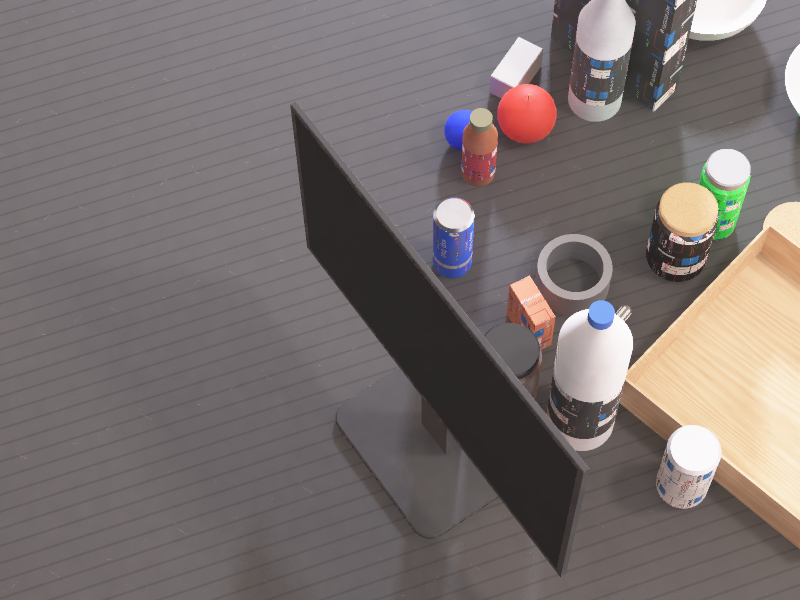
[request] Estimate the camera's range to point (349, 443).
A: 21.2 feet B: 12.6 feet C: 7.5 feet D: 4.5 feet
[reply] C
[request] Estimate the camera's range to the block near (516, 67).
A: 15.5 feet B: 8.2 feet
[reply] B
[request] Estimate the camera's range to point (628, 91).
A: 2.9 feet B: 4.9 feet C: 14.0 feet D: 8.3 feet
[reply] D
